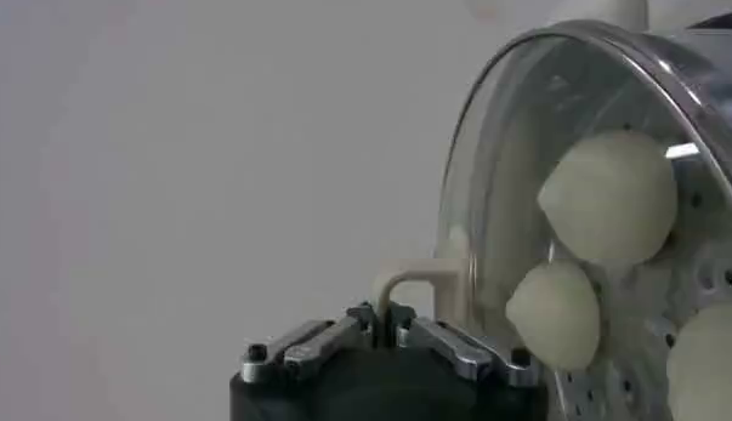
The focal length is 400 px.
- How far from the camera would you say the steamed baozi at (610,195) is?
A) 19.7 cm B) 12.0 cm C) 52.8 cm D) 32.3 cm
- A
- Please report the distance between the lens and the spot at pixel (137,347).
A) 109.1 cm B) 54.6 cm C) 13.6 cm D) 27.3 cm
- B
- From the camera, how far is the spot at pixel (680,212)?
A) 8.3 cm B) 12.6 cm C) 5.4 cm D) 19.3 cm
- D
- Report the depth value at the spot at pixel (296,49).
A) 32.5 cm B) 52.8 cm
- B
- what depth is the spot at pixel (526,23) at
A) 105.0 cm B) 52.8 cm C) 26.6 cm D) 208.7 cm
- B
- How far does the steamed baozi at (610,195) sit from the spot at pixel (129,111)?
A) 101.5 cm B) 56.2 cm C) 183.5 cm D) 31.1 cm
- B
- depth of the spot at pixel (135,352)
A) 54.6 cm B) 96.4 cm
- A
- Tell me the distance from the viewpoint to the spot at pixel (3,231).
A) 11.8 cm B) 52.9 cm C) 32.1 cm D) 19.5 cm
- B
